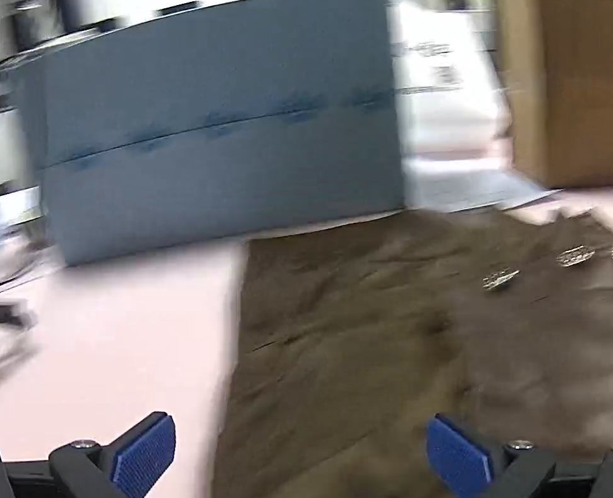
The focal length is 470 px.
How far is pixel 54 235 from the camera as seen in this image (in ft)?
1.860

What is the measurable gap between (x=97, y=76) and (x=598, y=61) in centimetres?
64.3

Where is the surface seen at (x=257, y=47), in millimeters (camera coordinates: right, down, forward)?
(-54, -228, 501)

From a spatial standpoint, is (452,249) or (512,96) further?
(512,96)

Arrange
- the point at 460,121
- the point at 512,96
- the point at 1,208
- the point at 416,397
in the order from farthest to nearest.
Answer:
the point at 1,208
the point at 460,121
the point at 512,96
the point at 416,397

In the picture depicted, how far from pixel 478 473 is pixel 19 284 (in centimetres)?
64.0

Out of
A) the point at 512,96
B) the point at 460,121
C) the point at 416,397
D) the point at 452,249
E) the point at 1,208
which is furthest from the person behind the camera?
the point at 1,208

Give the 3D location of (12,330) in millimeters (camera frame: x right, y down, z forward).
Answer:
(-329, 82, 451)

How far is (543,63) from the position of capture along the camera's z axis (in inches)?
20.88

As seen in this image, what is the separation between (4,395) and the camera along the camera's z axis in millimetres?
343

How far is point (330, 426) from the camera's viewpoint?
0.266 meters

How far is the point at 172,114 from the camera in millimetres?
523

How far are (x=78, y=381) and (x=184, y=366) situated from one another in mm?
97

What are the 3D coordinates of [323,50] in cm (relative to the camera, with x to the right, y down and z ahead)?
(1.9, -22.7, 50.6)

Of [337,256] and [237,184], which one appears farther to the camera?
[237,184]

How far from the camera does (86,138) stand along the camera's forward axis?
0.522 metres

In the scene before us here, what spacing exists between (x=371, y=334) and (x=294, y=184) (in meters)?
0.272

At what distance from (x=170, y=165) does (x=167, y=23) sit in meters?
0.171

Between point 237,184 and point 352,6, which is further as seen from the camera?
point 237,184

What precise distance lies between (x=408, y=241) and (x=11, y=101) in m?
0.505

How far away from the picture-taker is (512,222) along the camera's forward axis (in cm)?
48.3

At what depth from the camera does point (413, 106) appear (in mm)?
764

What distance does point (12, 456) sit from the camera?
272mm
